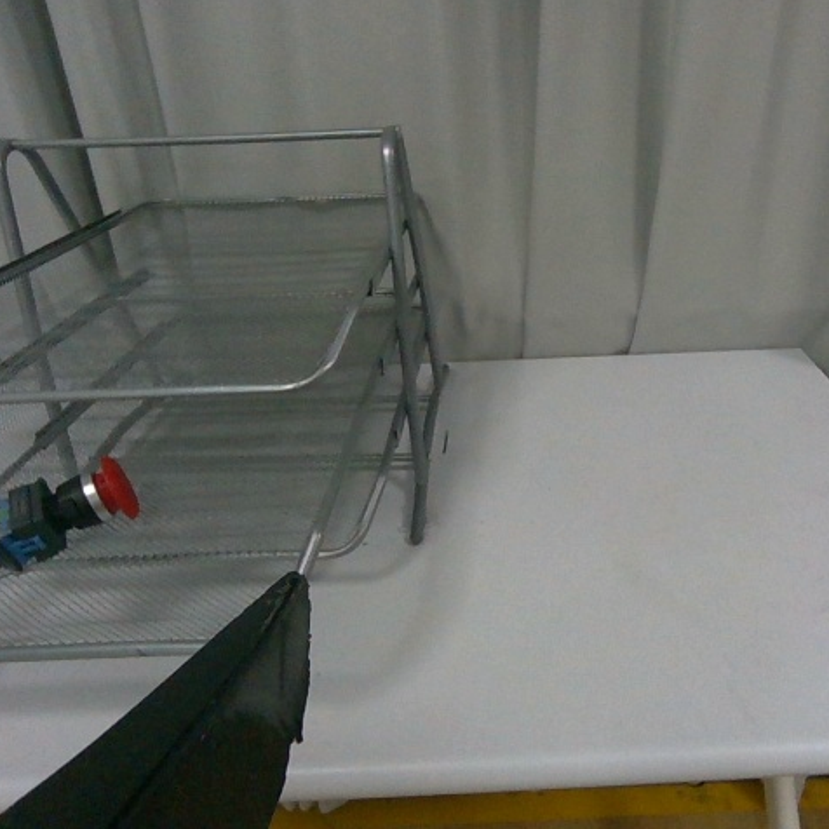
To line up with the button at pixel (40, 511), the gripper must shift left.
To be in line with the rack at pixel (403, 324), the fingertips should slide 9cm left.
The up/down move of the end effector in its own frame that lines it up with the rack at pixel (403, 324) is 13cm down.
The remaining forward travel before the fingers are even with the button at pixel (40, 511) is 22cm.
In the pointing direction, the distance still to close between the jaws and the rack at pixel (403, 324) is 40cm.
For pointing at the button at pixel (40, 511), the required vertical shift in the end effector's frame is down.
